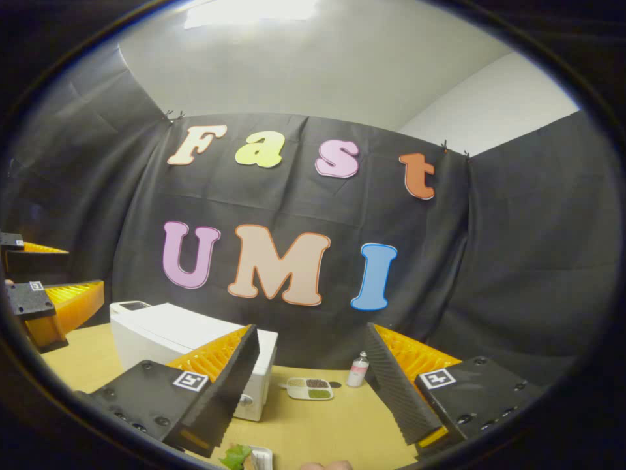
[request] What's the camera depth reading for point x=327, y=237? Report lengths in cm.
[reply] 80.0 cm or so.
[request] Point x=165, y=194 farther than the microwave located at x=174, y=333 by? Report lengths in cm.
[reply] 41.0 cm, approximately.
[request] I need to know if the small bottle located at x=358, y=369 is closer than 34 cm to the camera. (Y/N)
[reply] N
[request] Let me know the depth of the divided tray located at x=310, y=388. Report lengths in cm.
[reply] Approximately 53.6 cm.
[request] Estimate the distance between the camera and point x=383, y=207. Report lengths in cm.
[reply] Its depth is about 82.6 cm.
[request] Along the viewing direction, how far away is point x=276, y=170? Report lengths in cm.
[reply] Roughly 85.6 cm.
[request] Compute the depth of point x=459, y=200 in camera coordinates. Report lengths in cm.
[reply] Looks like 79.6 cm.
[request] How far is point x=172, y=172 from where the picture was taken? Report lengths in cm.
[reply] 81.5 cm.
